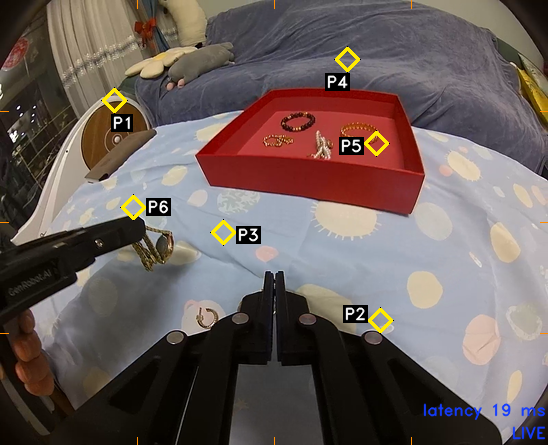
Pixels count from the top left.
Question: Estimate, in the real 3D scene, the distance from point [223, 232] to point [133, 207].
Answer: roughly 17.9 cm

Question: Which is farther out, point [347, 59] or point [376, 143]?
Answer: point [347, 59]

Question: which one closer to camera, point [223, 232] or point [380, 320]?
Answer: point [380, 320]

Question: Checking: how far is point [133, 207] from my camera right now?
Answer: roughly 26.6 cm

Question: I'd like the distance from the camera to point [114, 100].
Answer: roughly 74.2 cm

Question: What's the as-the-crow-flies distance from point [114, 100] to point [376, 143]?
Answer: roughly 123.9 cm

